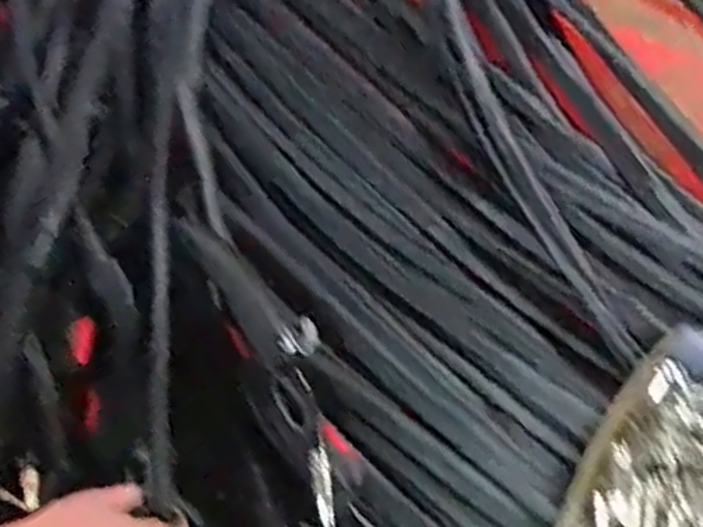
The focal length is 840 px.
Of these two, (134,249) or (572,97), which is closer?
(134,249)

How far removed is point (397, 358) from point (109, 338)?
0.795 feet

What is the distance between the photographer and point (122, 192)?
72.2 centimetres

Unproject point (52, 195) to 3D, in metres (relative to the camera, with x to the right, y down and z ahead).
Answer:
(-0.252, -0.058, 0.705)

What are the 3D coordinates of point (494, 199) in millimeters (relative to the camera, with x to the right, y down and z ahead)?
(132, -60, 788)

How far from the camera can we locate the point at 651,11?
0.889 m

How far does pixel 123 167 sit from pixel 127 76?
106mm

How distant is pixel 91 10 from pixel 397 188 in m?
0.338

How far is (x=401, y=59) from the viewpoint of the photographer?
85.4 centimetres

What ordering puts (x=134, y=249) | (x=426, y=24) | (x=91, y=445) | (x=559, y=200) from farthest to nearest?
(x=426, y=24), (x=559, y=200), (x=134, y=249), (x=91, y=445)

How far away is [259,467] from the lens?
2.141 ft

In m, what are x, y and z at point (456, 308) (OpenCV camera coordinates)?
(0.092, 0.039, 0.741)

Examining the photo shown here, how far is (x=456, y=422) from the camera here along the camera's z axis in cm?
71.5

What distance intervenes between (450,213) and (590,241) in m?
0.127

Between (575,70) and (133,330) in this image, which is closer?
(133,330)

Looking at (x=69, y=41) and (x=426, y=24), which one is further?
(x=426, y=24)

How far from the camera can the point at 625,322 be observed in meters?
0.720

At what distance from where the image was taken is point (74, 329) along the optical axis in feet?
2.179

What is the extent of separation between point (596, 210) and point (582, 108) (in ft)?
0.385

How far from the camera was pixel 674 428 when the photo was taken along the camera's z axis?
63.8 cm

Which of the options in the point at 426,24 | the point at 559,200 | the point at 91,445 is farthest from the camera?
the point at 426,24

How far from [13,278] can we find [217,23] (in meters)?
0.331

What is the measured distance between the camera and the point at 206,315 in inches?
27.10
